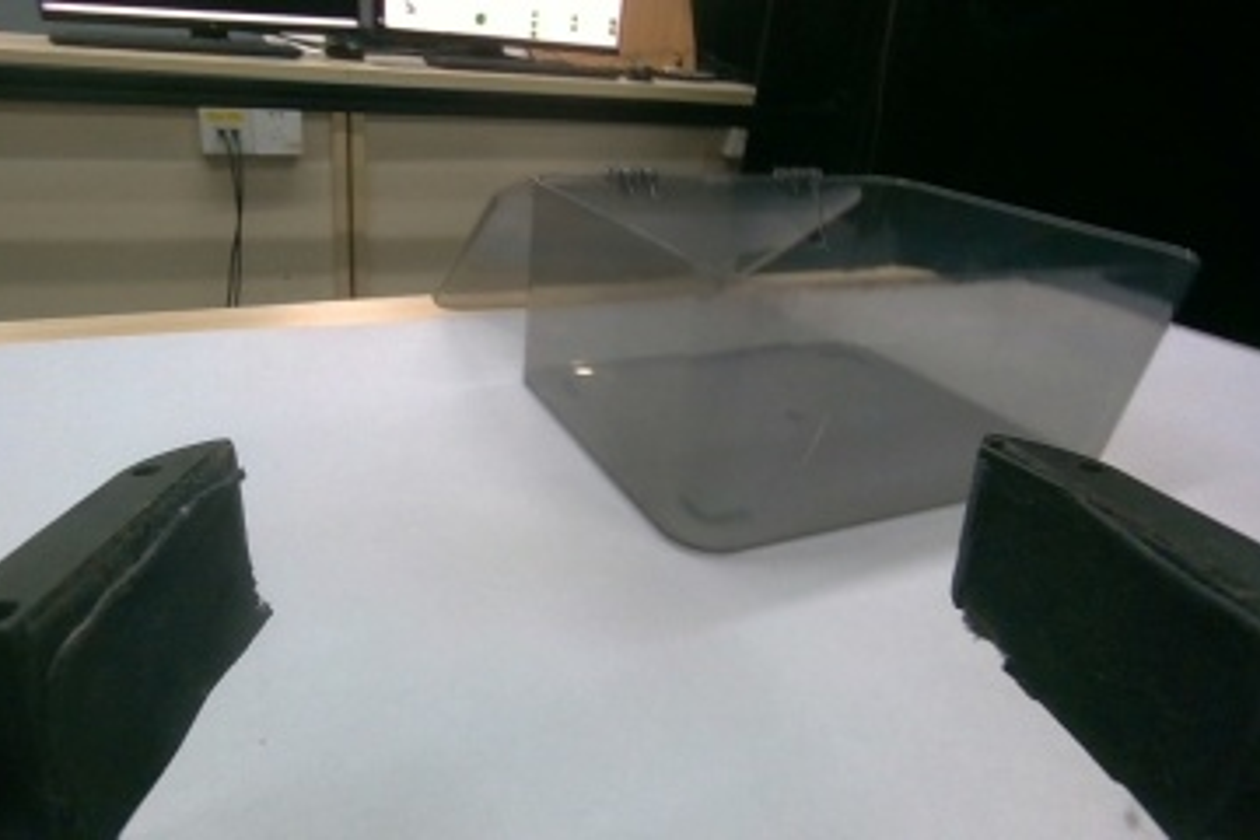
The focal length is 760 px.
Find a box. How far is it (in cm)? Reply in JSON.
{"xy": [834, 351], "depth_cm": 23.6}
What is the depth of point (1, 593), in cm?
6.0
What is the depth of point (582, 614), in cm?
23.4
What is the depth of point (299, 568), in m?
0.24
